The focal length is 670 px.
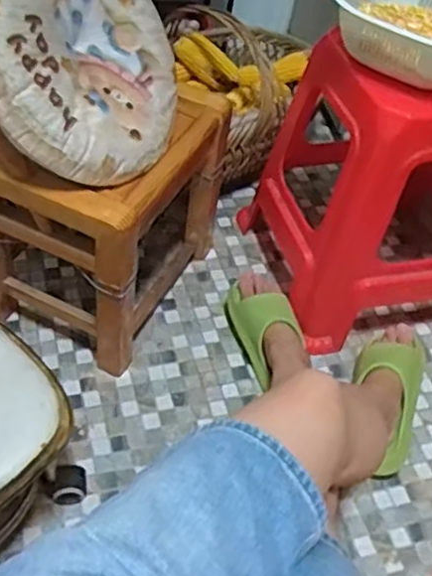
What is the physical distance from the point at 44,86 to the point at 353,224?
534 mm

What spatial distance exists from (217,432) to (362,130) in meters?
0.604

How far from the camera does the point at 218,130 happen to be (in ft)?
3.731

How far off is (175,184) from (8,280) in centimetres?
34.5

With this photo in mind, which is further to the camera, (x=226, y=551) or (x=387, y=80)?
(x=387, y=80)

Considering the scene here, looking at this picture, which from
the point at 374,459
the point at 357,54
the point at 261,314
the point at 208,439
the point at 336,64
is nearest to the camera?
the point at 208,439

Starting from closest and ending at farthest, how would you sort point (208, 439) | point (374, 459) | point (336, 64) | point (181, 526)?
1. point (181, 526)
2. point (208, 439)
3. point (374, 459)
4. point (336, 64)

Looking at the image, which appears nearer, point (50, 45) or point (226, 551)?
point (226, 551)

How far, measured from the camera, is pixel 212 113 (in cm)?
110.9

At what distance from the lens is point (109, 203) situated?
939 millimetres

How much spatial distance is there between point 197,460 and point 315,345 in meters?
0.708

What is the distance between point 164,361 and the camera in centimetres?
121.5

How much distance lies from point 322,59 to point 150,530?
89.2cm

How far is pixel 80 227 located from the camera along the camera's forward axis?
94.2cm

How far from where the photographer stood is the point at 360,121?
1030 mm

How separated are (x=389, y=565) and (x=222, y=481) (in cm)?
58.2

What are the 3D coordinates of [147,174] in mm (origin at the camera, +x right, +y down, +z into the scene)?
(-103, -171, 991)

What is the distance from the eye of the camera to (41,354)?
1189mm

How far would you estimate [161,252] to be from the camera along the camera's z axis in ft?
4.583

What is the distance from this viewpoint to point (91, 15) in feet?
3.143

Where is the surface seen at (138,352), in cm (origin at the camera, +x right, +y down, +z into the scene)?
(-14.1, 11.5, 121.3)

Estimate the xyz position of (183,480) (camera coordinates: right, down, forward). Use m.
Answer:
(-0.027, 0.156, 0.557)

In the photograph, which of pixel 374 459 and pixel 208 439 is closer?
pixel 208 439
